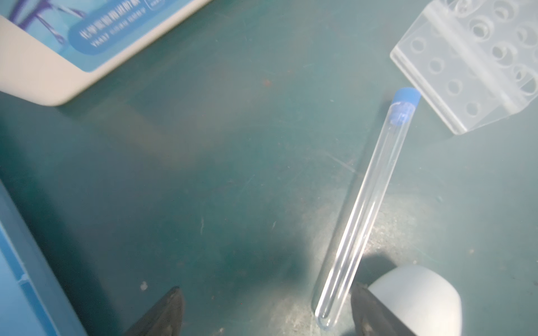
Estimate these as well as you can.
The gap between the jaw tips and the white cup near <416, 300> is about 8.0 centimetres.
